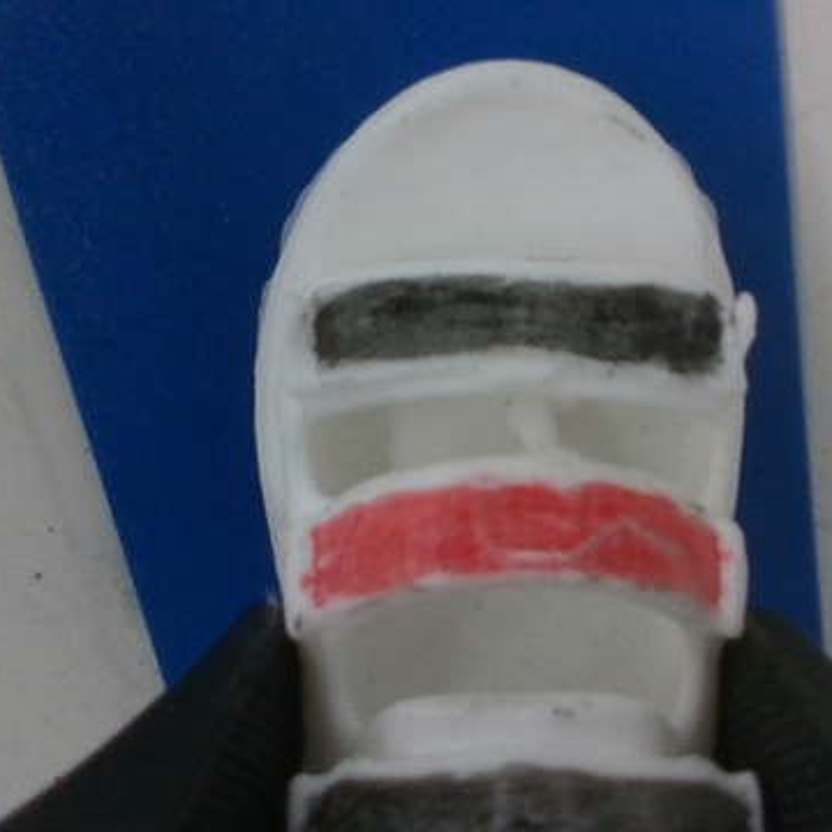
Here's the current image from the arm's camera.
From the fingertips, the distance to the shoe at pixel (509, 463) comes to 3.9 cm.
